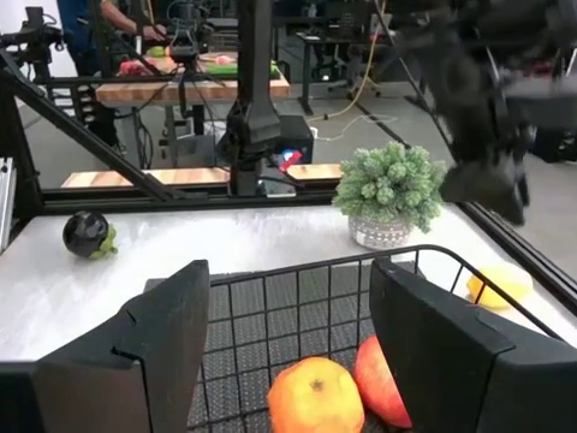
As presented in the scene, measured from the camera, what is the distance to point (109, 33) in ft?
6.07

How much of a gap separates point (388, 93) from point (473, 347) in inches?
197.45

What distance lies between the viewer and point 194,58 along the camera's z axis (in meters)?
1.49

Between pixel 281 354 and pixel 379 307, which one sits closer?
pixel 379 307

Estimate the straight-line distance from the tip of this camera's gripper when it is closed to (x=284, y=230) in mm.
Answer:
493

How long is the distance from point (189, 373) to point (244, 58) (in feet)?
1.78

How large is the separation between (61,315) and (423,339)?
1.511ft

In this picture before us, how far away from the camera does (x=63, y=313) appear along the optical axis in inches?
17.04

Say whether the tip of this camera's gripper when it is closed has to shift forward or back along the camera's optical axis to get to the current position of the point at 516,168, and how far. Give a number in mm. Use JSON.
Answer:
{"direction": "forward", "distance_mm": 233}

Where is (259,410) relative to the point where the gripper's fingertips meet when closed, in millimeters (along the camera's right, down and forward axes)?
(-29, 151, 229)

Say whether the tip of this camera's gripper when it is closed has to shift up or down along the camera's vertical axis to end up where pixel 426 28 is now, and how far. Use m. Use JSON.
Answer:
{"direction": "up", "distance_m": 0.184}

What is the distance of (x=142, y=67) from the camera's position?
1700 millimetres

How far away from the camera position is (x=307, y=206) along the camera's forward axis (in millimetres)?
672

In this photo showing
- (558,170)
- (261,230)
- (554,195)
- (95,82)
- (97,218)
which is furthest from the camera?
(558,170)

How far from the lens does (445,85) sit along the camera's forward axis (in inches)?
14.23

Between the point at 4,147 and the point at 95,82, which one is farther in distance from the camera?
the point at 95,82

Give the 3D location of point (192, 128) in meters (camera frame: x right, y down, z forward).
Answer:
(-0.472, -0.435, 1.886)

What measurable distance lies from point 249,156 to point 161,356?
0.58 meters

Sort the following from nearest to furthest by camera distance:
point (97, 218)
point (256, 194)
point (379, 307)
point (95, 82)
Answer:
point (379, 307) < point (97, 218) < point (256, 194) < point (95, 82)

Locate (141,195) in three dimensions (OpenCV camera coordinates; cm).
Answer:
(-25.8, -3.7, 66.4)

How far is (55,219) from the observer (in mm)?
615

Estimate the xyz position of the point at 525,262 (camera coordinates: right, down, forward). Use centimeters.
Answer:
(31.1, 6.1, 53.3)

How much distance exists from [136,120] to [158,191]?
1.12 meters

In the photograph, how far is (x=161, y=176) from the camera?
2.499 feet

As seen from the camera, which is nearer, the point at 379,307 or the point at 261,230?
the point at 379,307

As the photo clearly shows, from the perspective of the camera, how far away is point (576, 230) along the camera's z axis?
2.29 metres

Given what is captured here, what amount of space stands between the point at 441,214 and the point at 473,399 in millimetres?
629
